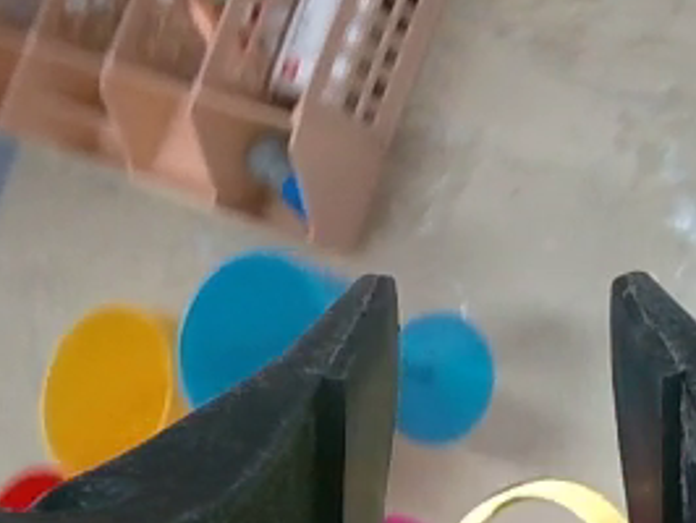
From the viewpoint of this photo, the surface at (79, 247) is 30.7in away.
From the viewpoint of this photo, the surface at (694, 445) is 3.3in away.
From the viewpoint of this photo, the surface at (249, 461) is 3.3in away.
From the viewpoint of this photo, the surface at (307, 226) is 24.1in away.
From the viewpoint of this photo, the surface at (113, 377) is 21.6in away.
